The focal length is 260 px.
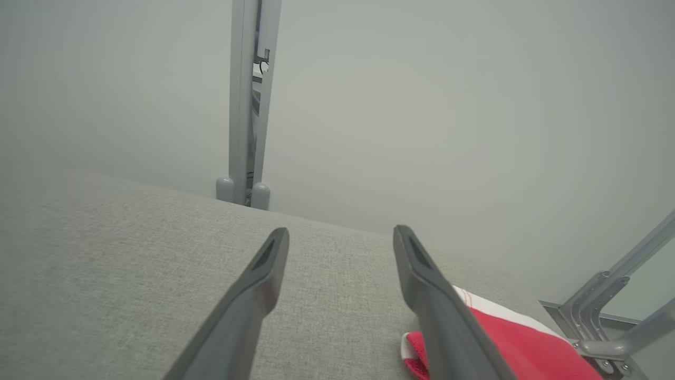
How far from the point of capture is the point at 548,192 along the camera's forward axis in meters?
0.540

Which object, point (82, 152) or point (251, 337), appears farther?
point (82, 152)

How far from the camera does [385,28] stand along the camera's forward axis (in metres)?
0.417

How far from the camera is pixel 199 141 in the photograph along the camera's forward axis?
54.2 centimetres

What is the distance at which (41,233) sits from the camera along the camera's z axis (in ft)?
0.639

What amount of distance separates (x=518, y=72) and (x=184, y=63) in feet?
1.899

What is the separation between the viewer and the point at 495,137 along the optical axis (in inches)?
19.30

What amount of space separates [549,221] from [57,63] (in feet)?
3.471

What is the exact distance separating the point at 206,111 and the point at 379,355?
523 mm

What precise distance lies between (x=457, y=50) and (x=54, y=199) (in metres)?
0.557

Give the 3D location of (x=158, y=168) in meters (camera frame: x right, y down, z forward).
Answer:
(-0.396, -0.094, 0.582)

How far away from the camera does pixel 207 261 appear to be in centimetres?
21.0

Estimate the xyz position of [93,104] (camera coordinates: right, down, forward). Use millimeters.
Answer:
(-482, -211, 506)

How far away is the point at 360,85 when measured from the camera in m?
0.467

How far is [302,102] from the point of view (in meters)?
0.494

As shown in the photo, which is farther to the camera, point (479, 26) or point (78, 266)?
point (479, 26)

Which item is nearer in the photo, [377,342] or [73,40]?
[377,342]
